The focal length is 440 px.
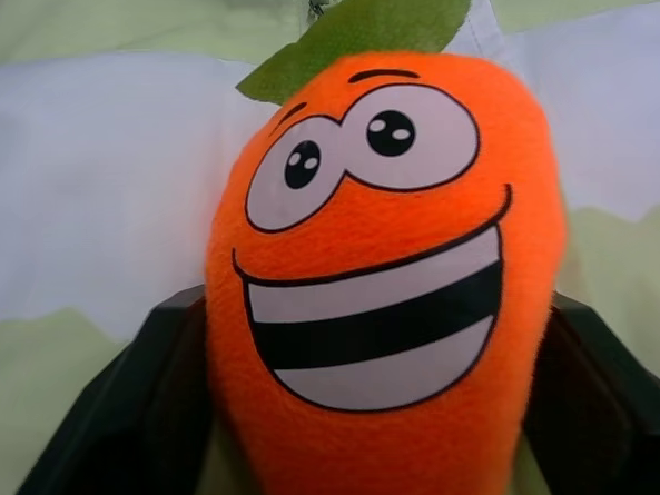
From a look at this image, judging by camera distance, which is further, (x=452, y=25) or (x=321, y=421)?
(x=452, y=25)

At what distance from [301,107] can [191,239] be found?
0.039m

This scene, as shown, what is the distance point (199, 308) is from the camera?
78 mm

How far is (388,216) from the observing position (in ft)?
0.230

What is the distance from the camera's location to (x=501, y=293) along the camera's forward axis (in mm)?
63

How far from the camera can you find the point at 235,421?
0.072 m

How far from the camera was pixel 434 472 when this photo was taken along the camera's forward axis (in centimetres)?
6.0

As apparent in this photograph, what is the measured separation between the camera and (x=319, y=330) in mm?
66

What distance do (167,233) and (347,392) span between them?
0.058 meters

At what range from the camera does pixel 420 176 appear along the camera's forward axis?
7.3cm

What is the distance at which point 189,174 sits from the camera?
107 millimetres

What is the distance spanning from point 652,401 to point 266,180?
68 mm

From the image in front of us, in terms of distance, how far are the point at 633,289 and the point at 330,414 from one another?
77mm

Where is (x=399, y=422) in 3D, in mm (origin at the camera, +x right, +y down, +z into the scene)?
(10, 24, 61)

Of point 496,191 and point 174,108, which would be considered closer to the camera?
point 496,191

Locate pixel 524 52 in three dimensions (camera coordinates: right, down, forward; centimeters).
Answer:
(6.2, -6.2, 14.1)
